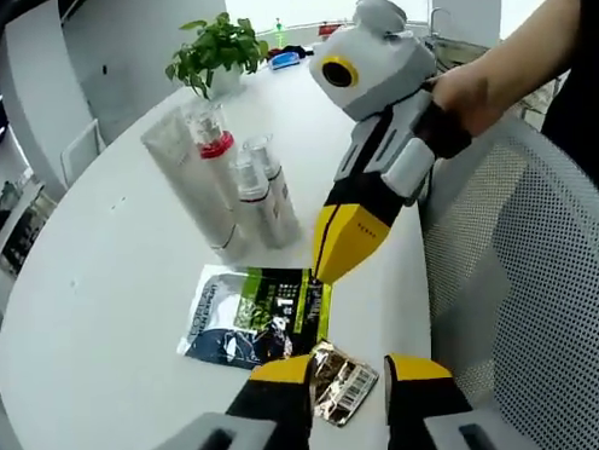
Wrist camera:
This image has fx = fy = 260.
Question: Find the real distance, not the image one, between the spot at pixel (x=265, y=98) and the spot at pixel (x=294, y=333). Give it in centimetres.
Answer: 70.6 cm

Question: Find the real distance, not the image one, between the spot at pixel (x=373, y=123) and the spot at pixel (x=133, y=171). Give it in centimetres.
Answer: 66.8 cm

Question: Find the real distance, not the image one, between the spot at pixel (x=143, y=119) and the spot at pixel (x=422, y=342). Give it in centimetres.
Answer: 137.1 cm

Question: Camera distance of the spot at pixel (x=373, y=123)? Give it in centimetres.
Answer: 17.1 cm

Question: I'd like to know which is nearer the camera: the spot at pixel (x=265, y=65) or the spot at pixel (x=422, y=342).
Answer: The spot at pixel (x=422, y=342)

Question: Is the spot at pixel (x=143, y=119) nearer to the camera than the spot at pixel (x=265, y=98), or the other way round?
Answer: The spot at pixel (x=265, y=98)

Question: Quick one: depth of the spot at pixel (x=294, y=333)? Give it in centimetres.
Answer: 23.2 cm

